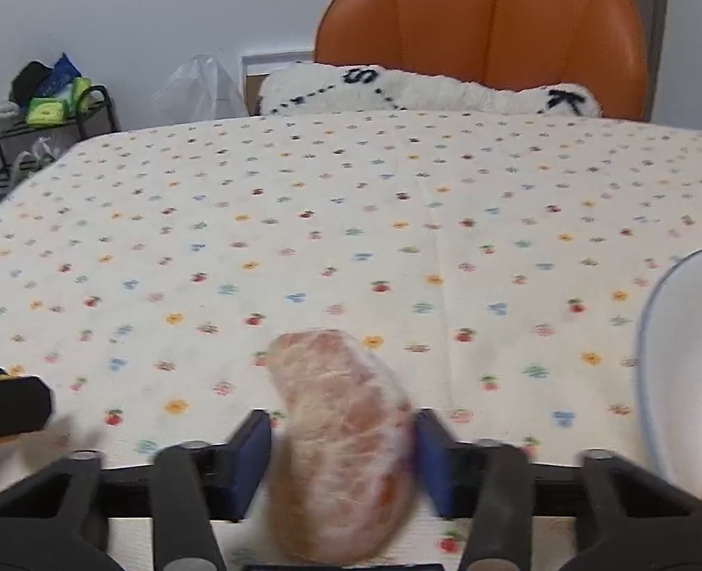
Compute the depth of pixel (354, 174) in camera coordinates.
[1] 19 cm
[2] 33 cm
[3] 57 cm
2

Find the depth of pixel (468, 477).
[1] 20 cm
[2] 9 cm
2

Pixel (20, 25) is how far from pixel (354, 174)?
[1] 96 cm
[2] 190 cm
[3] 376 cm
2

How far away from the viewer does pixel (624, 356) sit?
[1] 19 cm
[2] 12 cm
1

